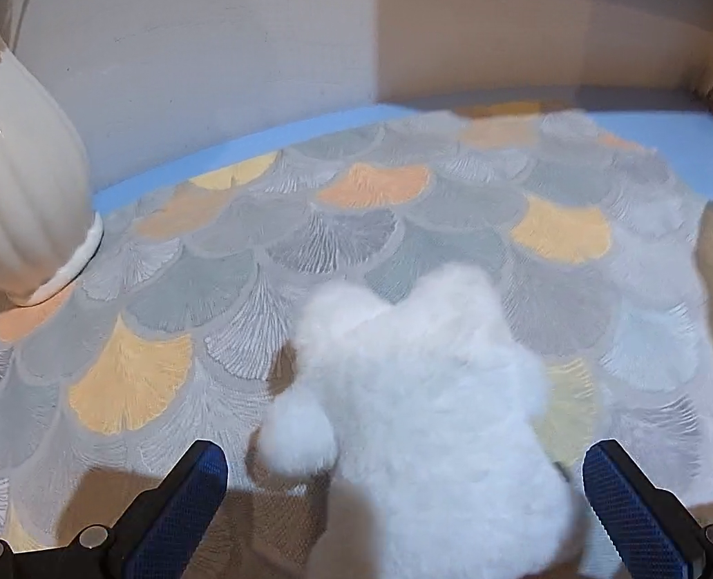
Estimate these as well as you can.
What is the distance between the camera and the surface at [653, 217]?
0.185 m
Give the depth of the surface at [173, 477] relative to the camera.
0.085 m
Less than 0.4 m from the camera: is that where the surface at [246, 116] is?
yes
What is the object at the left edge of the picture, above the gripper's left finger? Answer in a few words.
A cream-coloured, ribbed, rounded vase-like object
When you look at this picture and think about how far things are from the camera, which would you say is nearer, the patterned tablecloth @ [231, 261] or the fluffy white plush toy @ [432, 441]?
the fluffy white plush toy
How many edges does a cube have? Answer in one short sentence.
A cube has twelve edges.
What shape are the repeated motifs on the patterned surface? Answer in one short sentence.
They are shaped like fans or scallops.
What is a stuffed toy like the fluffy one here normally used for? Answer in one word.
Play
